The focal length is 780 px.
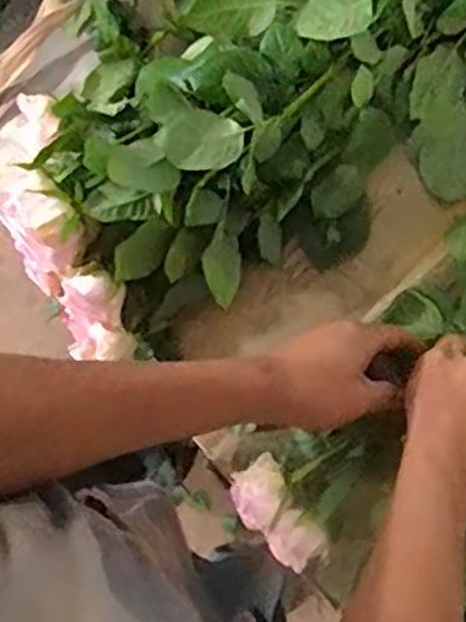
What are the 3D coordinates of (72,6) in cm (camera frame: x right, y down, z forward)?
(-13.6, -25.9, 65.8)

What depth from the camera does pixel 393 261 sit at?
621 millimetres

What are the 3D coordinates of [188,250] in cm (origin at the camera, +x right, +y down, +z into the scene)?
(-3.1, -4.3, 54.7)

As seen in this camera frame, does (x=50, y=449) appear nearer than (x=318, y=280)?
Yes

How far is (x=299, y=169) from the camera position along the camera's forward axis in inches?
21.76

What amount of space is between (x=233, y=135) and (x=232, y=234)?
86 millimetres

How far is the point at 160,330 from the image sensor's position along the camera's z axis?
610 millimetres

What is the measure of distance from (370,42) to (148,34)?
0.205m

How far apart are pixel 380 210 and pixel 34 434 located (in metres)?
0.334

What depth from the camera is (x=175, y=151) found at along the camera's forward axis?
1.691 ft

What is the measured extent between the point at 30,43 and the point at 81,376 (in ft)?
1.113

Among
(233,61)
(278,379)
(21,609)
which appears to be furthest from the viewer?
(233,61)

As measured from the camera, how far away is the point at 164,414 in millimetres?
470

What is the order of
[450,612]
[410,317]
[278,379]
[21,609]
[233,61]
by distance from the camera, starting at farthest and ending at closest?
[410,317] > [233,61] > [278,379] > [450,612] > [21,609]

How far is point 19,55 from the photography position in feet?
2.145

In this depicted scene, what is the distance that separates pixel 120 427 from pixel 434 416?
0.202m

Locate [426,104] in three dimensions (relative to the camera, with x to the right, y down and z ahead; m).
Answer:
(0.155, -0.165, 0.609)

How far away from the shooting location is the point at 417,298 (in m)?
0.613

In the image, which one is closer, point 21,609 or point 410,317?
point 21,609

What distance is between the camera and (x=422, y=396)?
0.517 m

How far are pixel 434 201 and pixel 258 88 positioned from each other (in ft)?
0.596

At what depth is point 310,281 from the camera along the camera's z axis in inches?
24.68

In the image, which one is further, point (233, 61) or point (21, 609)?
point (233, 61)
